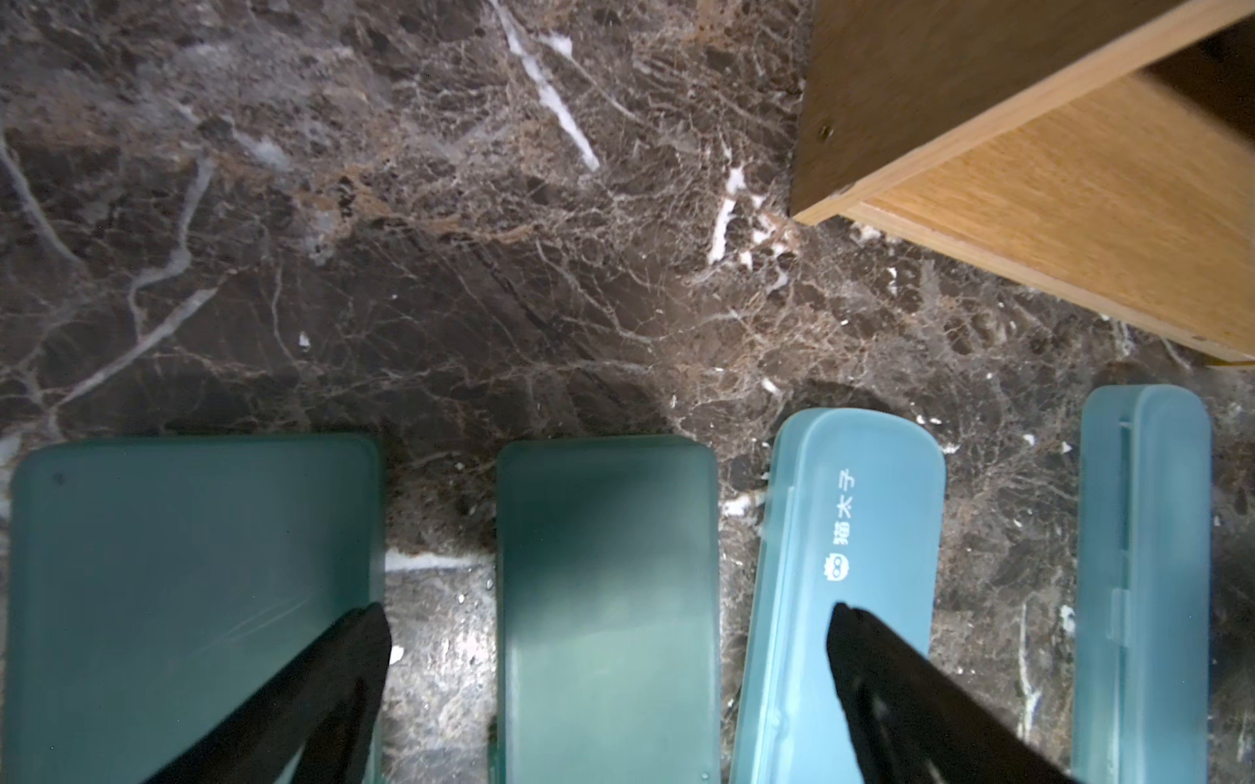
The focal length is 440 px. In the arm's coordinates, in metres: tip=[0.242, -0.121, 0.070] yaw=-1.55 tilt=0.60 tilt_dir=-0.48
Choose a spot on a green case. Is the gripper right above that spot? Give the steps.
Green case: at (608, 507)
Where the gripper would land: (582, 575)
Offset right in the image ≈ 0.007 m
Offset up in the image ≈ 0.018 m
Image right, in the arm's axes = (cos(yaw), sin(yaw)) = (cos(-1.55), sin(-1.55)) = (0.021, -1.000)
Image up, in the arm's axes = (-sin(yaw), cos(yaw)) = (1.000, 0.021)
Move = offset right × image right + offset up × image up = 0.007 × (0.021, -1.000) + 0.018 × (1.000, 0.021) = (0.018, -0.007) m
Target = tip + move = (0.242, -0.121) + (0.018, -0.007) = (0.260, -0.128) m
Length of the move = √(0.018² + (-0.007)²) = 0.019 m
Lined up (within 0.02 m)? 0.019 < 0.02, so yes
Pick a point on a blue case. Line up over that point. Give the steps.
Blue case: at (856, 491)
Where the gripper would land: (582, 575)
Offset right in the image ≈ 0.106 m
Offset up in the image ≈ 0.016 m
Image right, in the arm's axes = (cos(yaw), sin(yaw)) = (cos(-1.55), sin(-1.55)) = (0.021, -1.000)
Image up, in the arm's axes = (-sin(yaw), cos(yaw)) = (1.000, 0.021)
Move = offset right × image right + offset up × image up = 0.106 × (0.021, -1.000) + 0.016 × (1.000, 0.021) = (0.018, -0.106) m
Target = tip + move = (0.242, -0.121) + (0.018, -0.106) = (0.260, -0.227) m
Length of the move = √(0.018² + (-0.106)²) = 0.108 m
Lined up before the move (within 0.02 m)? 0.108 ≥ 0.02, so no
